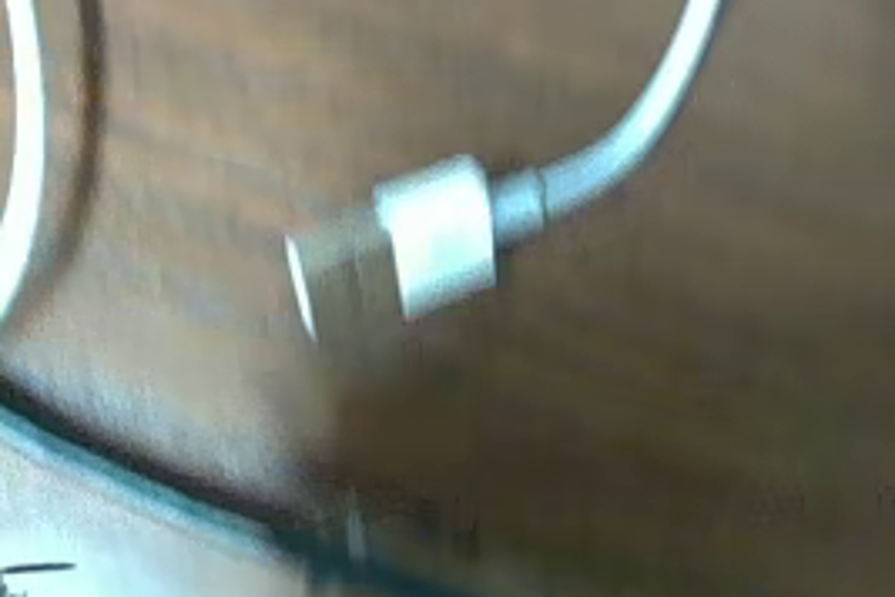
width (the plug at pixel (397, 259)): 1.7 cm
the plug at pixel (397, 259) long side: 2.9 cm
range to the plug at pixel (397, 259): 14.8 cm
